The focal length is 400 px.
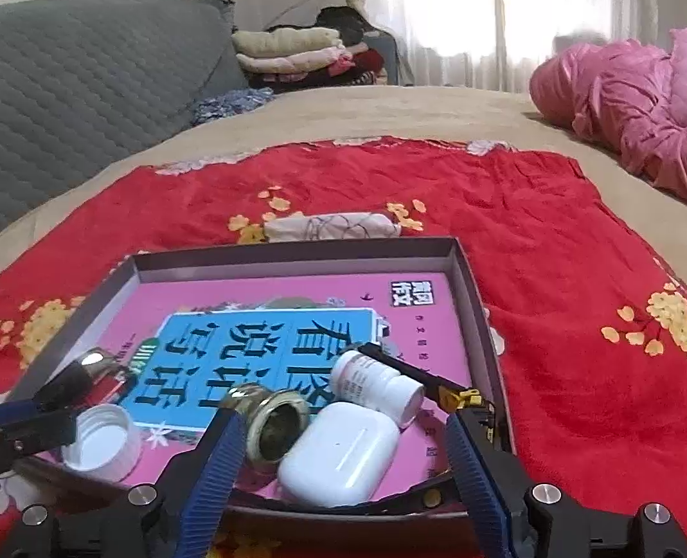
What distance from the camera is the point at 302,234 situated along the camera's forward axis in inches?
15.40

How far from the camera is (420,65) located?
2443 millimetres

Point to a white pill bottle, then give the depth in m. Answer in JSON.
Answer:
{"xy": [375, 386], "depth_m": 0.192}

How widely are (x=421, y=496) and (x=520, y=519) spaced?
2.94 inches

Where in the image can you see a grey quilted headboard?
(2,103)

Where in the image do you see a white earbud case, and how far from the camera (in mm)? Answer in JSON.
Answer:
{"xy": [340, 454], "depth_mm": 158}

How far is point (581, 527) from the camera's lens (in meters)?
0.059

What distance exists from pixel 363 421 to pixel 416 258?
17.5cm

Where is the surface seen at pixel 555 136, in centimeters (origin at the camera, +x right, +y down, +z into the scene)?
(48.4, -33.8, 78.2)

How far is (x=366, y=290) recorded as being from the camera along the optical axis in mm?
309

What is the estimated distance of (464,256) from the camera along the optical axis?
280 millimetres

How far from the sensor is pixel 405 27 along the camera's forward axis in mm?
2307

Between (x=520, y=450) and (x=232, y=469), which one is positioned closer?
(x=232, y=469)

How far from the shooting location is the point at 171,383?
9.31 inches

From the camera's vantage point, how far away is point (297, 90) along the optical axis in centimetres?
175.5

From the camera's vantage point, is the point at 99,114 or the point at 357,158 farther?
the point at 99,114

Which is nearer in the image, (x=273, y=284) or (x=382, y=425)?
(x=382, y=425)

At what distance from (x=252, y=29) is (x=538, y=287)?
2677 mm

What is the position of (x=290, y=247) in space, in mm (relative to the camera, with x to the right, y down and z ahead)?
(-44, -27, 330)

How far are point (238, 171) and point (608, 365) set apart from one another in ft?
1.795
